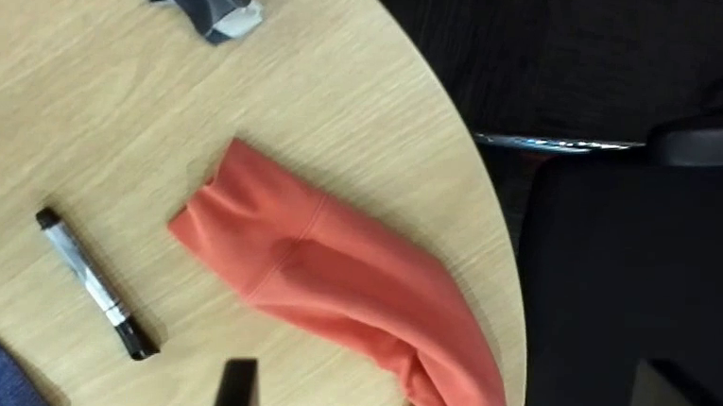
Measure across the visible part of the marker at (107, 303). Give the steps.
Real span: about 13.3 cm
Edge pixels: (39, 212), (148, 357)
Apparent span = sqrt((148 - 39)^2 + (357 - 212)^2) = 181 px
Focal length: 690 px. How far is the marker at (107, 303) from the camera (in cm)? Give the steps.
Distance from the camera = focal length * real span / apparent span = 690 * 13.3 / 181 = 50.7 cm
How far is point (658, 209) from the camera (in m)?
0.81
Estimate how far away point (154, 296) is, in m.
0.53
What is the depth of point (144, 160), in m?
0.49
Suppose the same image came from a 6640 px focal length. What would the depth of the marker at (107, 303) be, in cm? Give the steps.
Distance from the camera = focal length * real span / apparent span = 6640 * 13.3 / 181 = 487.9 cm
